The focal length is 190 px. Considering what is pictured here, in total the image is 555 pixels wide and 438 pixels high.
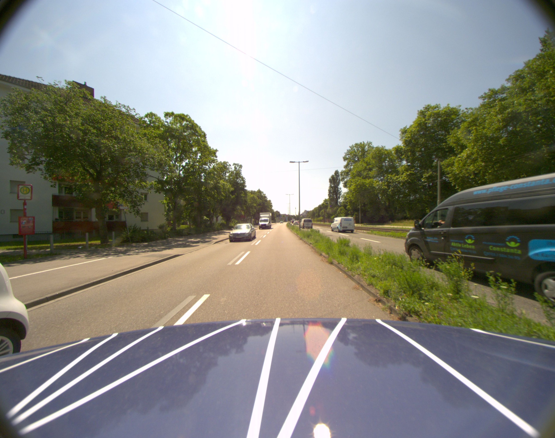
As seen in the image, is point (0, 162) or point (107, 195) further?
point (0, 162)

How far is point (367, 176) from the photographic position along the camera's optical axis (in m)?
52.5

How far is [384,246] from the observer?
11909 mm

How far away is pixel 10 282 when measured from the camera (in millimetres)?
2214

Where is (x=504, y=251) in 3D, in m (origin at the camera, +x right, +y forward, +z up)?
(4.53, 3.91, -0.61)

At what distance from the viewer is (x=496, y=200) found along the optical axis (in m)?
4.14

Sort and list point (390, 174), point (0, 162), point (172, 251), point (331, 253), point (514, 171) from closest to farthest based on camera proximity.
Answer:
point (331, 253)
point (172, 251)
point (0, 162)
point (514, 171)
point (390, 174)

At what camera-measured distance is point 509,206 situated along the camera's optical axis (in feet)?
13.2

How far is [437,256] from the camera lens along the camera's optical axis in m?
5.63

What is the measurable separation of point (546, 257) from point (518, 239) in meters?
0.45

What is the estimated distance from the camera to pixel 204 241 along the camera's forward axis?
15906 mm

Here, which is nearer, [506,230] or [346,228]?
[506,230]

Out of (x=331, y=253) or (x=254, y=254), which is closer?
(x=331, y=253)

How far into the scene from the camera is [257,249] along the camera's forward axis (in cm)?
1145

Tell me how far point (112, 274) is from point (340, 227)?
2207 centimetres

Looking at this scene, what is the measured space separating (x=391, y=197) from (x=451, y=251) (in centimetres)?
4185

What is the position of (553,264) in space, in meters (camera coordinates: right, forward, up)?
(4.51, 3.20, -0.71)

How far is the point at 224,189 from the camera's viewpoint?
96.0 feet

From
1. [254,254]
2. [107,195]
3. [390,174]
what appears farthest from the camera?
[390,174]

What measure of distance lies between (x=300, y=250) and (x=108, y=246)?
43.6 ft

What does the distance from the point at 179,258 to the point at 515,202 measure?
11.2m

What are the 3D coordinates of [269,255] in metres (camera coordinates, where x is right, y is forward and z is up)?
(-0.48, 9.60, -1.67)

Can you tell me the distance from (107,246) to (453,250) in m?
17.4
